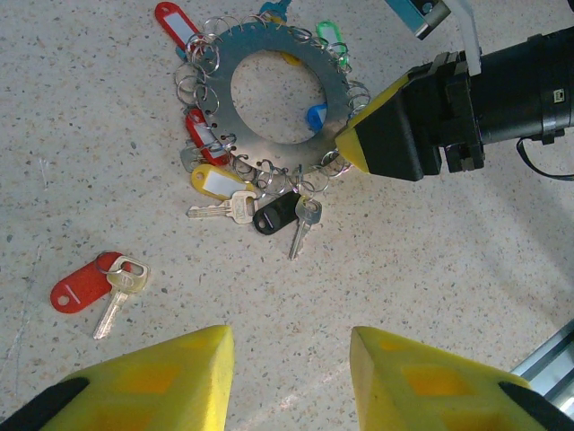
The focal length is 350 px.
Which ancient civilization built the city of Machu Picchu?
Machu Picchu was built by the Inca.
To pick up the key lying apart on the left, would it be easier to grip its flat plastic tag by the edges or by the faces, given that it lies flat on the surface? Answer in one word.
Edges
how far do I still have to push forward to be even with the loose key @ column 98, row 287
105mm
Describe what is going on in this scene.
A flat metal ring holding many keys and colorful tags lies on a pale speckled surface, with a black and yellow gripper reaching its edge from the right. One key with a tag lies apart from the ring on the left. Two yellow fingers poke into view along the bottom edge.
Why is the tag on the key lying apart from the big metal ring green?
That tag is actually red, not green.
